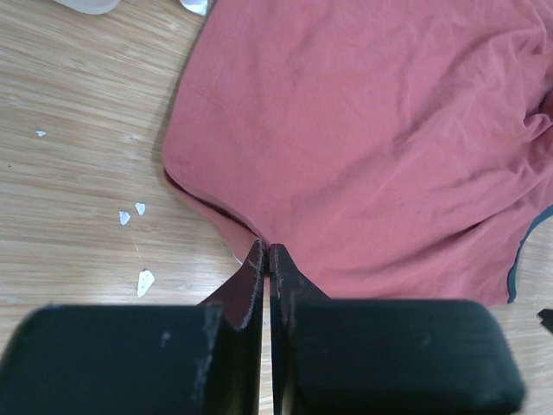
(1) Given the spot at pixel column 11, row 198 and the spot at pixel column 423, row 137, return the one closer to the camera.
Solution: spot at pixel column 11, row 198
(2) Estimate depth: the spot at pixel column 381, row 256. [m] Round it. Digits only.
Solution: 0.30
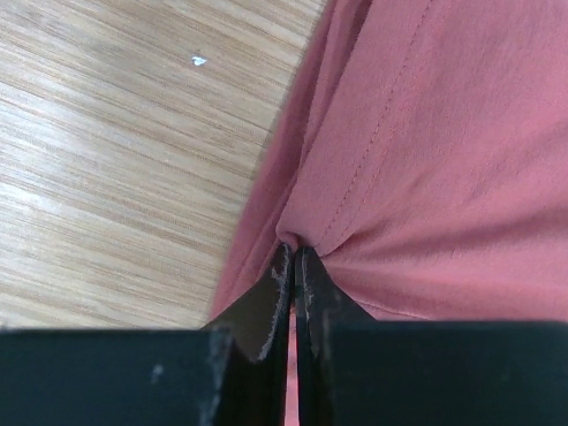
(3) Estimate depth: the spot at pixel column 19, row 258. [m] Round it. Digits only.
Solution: 0.14
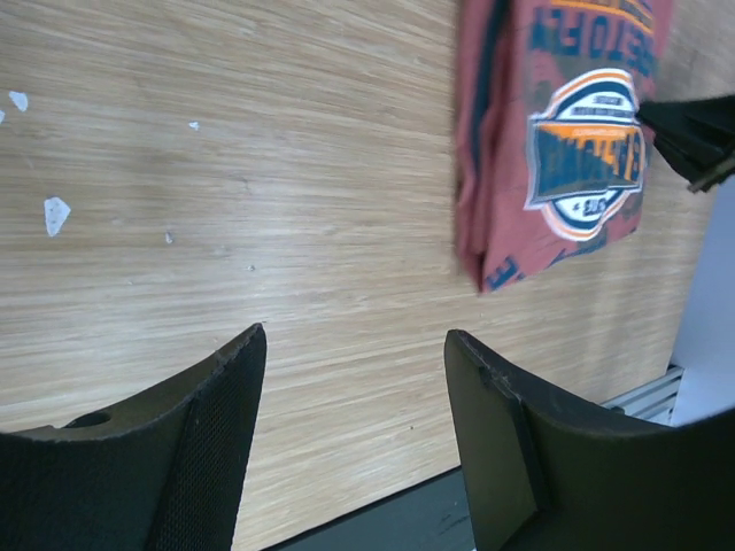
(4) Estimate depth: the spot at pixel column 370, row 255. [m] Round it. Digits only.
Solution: 0.29
